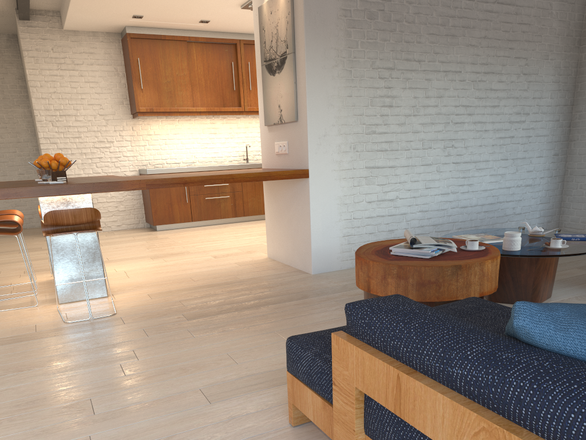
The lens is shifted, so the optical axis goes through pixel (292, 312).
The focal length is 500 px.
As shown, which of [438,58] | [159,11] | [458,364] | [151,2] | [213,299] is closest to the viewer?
[458,364]

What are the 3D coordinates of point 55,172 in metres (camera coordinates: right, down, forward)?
(-1.82, -1.08, 3.83)

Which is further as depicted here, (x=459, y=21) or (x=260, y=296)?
(x=459, y=21)

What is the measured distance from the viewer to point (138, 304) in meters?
3.84

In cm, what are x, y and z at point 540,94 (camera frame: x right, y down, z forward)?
(259, -228, 521)

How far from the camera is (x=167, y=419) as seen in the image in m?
2.13

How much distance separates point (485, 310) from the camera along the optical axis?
2.01m

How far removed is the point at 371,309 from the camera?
140 cm

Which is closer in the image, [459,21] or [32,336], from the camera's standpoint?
[32,336]

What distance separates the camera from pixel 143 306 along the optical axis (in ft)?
12.4

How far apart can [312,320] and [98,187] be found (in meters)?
1.79

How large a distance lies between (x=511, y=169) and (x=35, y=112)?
6315 mm

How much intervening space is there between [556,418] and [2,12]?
8551 millimetres

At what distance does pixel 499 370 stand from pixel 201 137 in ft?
26.1

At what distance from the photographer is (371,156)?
4486 mm

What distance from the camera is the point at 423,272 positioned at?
8.82 feet

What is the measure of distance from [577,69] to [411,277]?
4320mm

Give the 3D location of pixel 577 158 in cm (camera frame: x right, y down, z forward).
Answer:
(316, -171, 555)

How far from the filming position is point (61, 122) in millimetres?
7188

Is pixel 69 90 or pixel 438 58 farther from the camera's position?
pixel 69 90

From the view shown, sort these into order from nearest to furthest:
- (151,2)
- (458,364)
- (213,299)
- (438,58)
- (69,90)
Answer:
(458,364) < (213,299) < (438,58) < (151,2) < (69,90)

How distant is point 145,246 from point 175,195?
156 cm

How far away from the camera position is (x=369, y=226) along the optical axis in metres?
4.67
